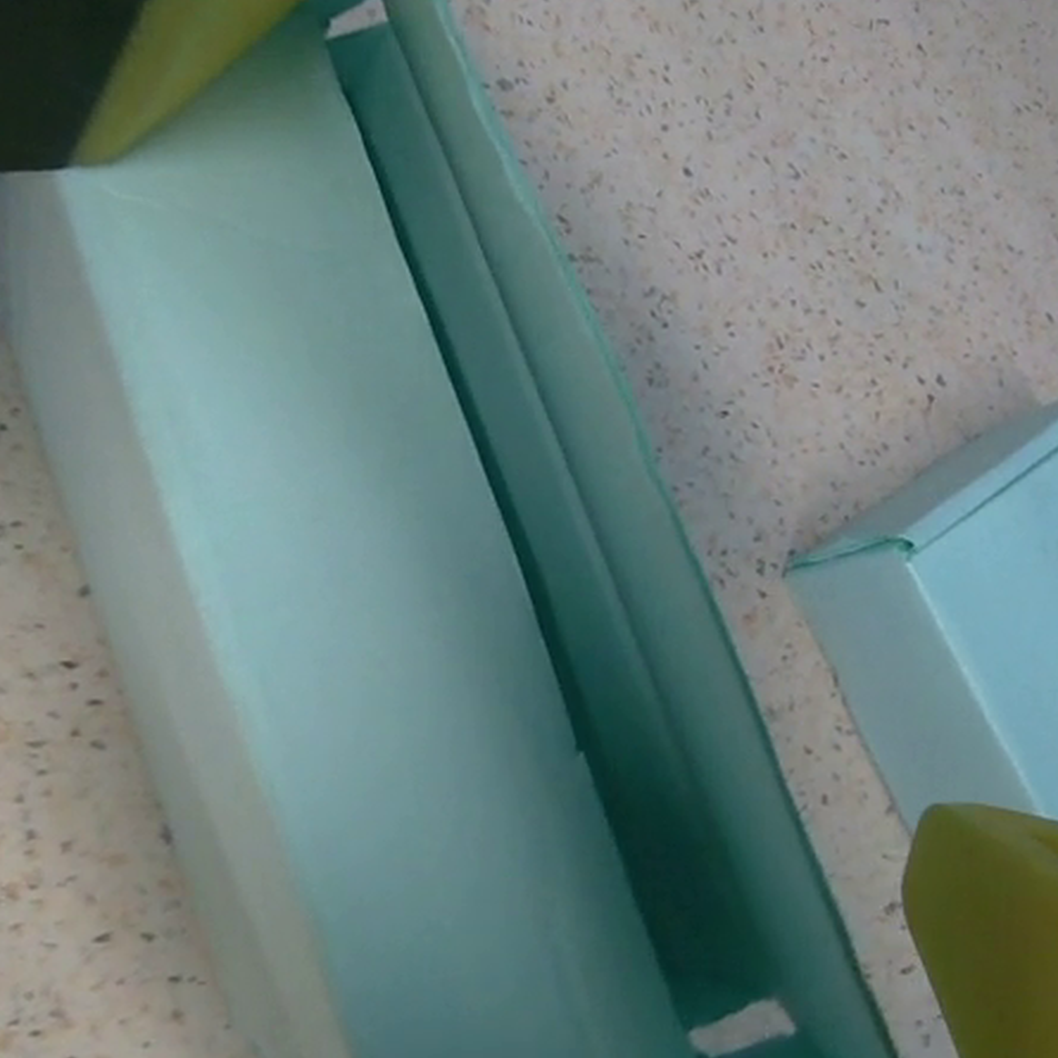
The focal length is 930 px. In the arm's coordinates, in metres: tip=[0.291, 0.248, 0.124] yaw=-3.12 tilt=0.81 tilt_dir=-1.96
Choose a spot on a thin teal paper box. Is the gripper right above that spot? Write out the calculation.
Thin teal paper box: pixel (997, 616)
Where the gripper would land: (414, 846)
Error right in the picture ~ 0.181 m
Error up in the picture ~ 0.043 m
Picture right, in the arm's axes = (cos(yaw), sin(yaw)) = (cos(-3.12), sin(-3.12)) = (-1.000, -0.022)
Picture up, in the arm's axes = (-sin(yaw), cos(yaw)) = (0.022, -1.000)
Move = error right * picture right + error up * picture up = 0.181 * (-1.000, -0.022) + 0.043 * (0.022, -1.000) = (-0.180, -0.047) m
Goal = tip + move = (0.291, 0.248) + (-0.180, -0.047) = (0.111, 0.201) m
Length of the move = sqrt((-0.180)**2 + (-0.047)**2) = 0.186 m
Lined up (within 0.02 m)? 0.186 >= 0.02, so no
